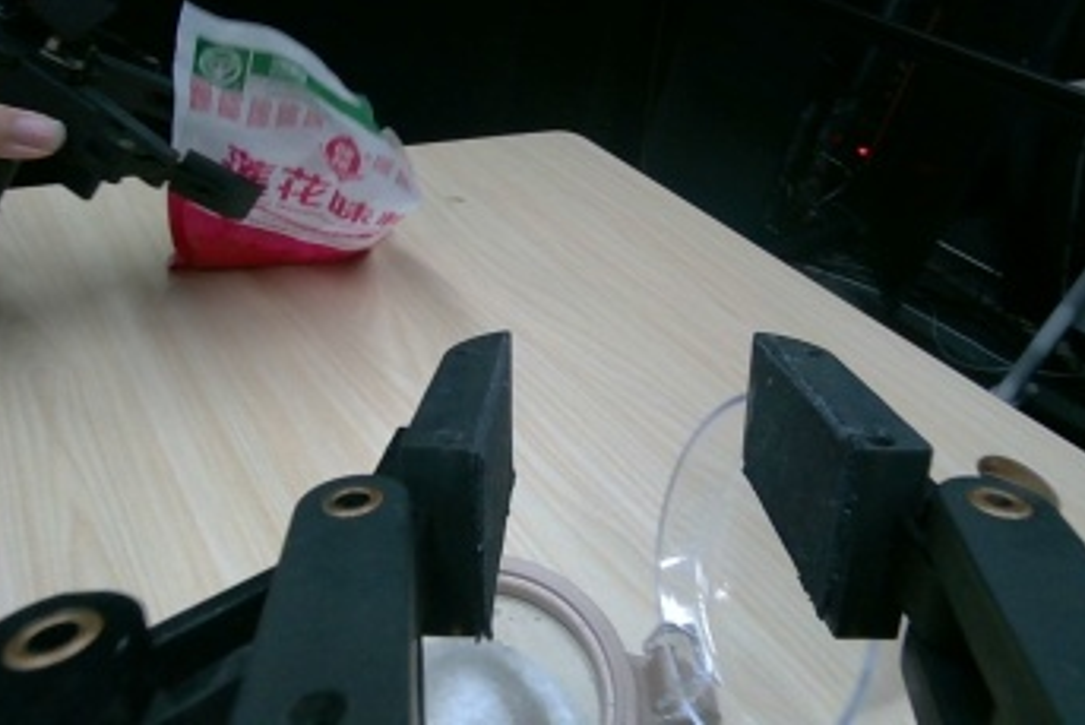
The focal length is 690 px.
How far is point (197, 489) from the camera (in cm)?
31.1
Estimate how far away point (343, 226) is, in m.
0.414
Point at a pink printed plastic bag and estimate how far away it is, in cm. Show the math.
Location: (267, 115)
Edges: (175, 136), (393, 136)
Size in pixels = 393 - 175 = 218 px
True size: about 11.1 cm
Distance from the camera = focal length * true size / size in pixels = 690 * 11.1 / 218 = 35.1 cm
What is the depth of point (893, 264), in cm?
176.0
